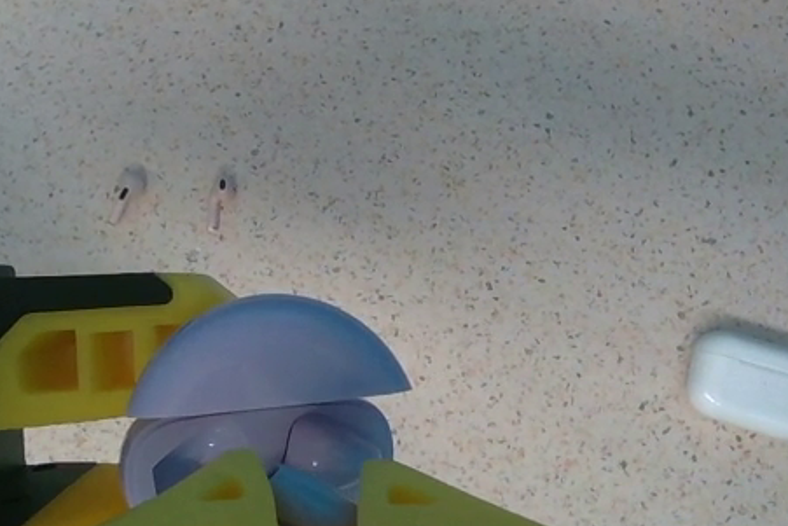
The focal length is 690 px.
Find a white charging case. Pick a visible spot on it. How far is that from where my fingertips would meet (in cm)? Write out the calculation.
Where the fingertips would meet: pixel (320, 495), depth: about 9.3 cm
White charging case: pixel (757, 381), depth: about 32.8 cm
Forward = object depth - fingertip depth = 32.8 - 9.3 = 23.5 cm
Right of the fingertips: about 21.5 cm
Down from the fingertips: about 3.3 cm
Straight-line distance = sqrt(forward^2 + right^2 + down^2) = sqrt(23.5^2 + 21.5^2 + 3.3^2) = 32.0 cm
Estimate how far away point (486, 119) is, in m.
0.40
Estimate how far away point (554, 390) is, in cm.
35.7
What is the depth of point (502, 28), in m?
0.41
